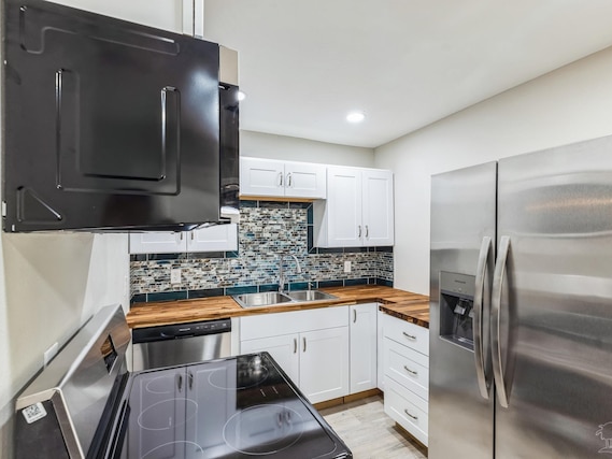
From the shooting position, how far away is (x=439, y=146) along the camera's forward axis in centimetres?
286

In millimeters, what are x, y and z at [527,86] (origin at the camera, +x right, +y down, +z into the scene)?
(1446, -932, 2100)

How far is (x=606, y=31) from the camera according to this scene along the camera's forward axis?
1561 mm

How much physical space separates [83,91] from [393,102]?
230cm

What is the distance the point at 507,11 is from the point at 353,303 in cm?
220

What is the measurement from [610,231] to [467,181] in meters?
0.67

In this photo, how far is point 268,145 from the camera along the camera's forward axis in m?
3.23

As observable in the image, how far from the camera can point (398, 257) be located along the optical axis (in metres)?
3.36

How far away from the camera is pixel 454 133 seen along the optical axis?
8.87 ft

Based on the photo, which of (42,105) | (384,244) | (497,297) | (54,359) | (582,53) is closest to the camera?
(42,105)

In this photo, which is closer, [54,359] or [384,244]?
[54,359]

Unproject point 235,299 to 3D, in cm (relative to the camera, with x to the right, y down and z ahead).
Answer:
(-62, 61, 287)

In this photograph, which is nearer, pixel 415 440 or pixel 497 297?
pixel 497 297

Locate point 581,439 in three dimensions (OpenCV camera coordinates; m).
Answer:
(1.00, 0.76, 1.16)

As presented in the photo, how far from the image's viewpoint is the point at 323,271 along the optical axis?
3.43 m

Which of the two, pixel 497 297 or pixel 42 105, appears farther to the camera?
pixel 497 297

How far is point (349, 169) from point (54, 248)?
2706 millimetres

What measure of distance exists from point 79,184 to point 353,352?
2.72 m

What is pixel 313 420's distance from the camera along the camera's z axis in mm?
977

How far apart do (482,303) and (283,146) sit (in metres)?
2.39

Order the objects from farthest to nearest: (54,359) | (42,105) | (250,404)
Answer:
(250,404) > (54,359) > (42,105)

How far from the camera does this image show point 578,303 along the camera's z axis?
1167 mm

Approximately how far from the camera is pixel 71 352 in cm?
76
